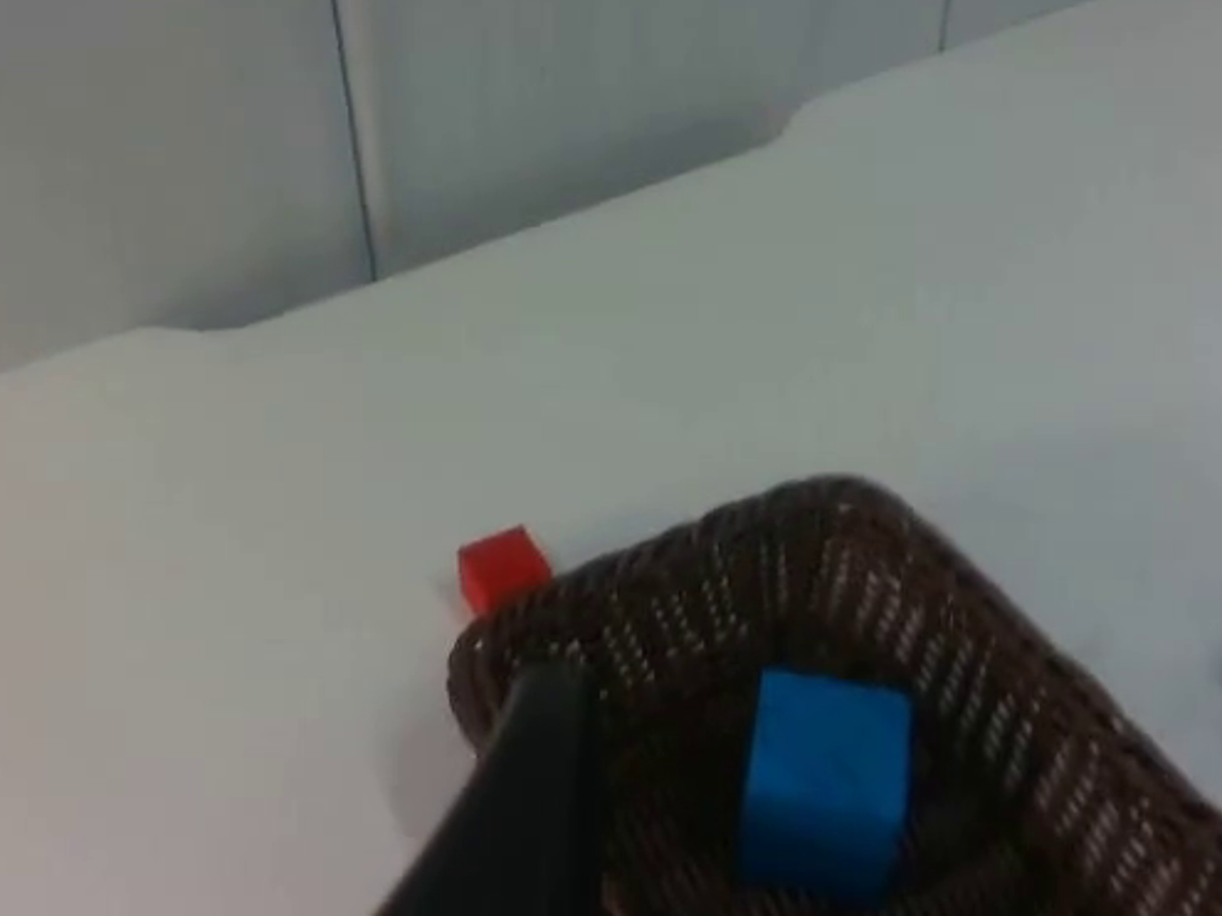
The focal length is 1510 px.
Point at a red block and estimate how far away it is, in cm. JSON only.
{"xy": [502, 564], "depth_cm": 60.8}
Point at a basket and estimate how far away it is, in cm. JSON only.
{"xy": [1045, 803], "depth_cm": 51.8}
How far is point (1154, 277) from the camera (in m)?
0.788
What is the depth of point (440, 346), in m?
0.760
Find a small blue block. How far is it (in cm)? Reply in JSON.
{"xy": [833, 741], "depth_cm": 49.2}
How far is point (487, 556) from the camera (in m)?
0.610
